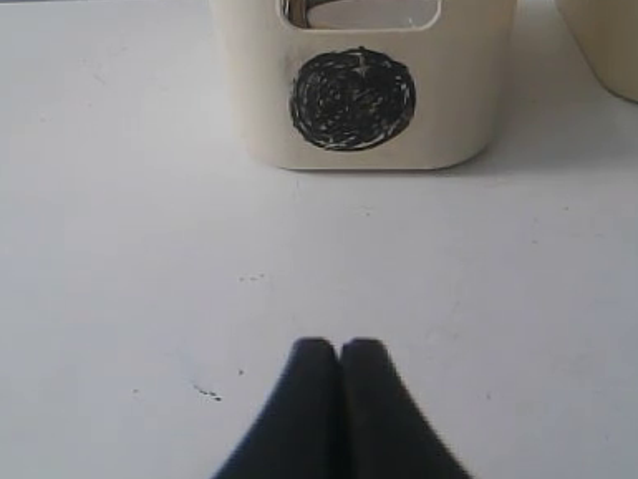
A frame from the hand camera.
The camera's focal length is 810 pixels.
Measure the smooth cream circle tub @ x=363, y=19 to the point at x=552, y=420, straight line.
0.214 m
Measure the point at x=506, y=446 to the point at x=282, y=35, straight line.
0.220 m
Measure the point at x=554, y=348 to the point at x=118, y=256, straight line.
0.217 m
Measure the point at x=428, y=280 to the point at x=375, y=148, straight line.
0.091 m
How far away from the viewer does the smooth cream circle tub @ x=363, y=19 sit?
0.412 m
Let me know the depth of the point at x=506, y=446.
0.317 m
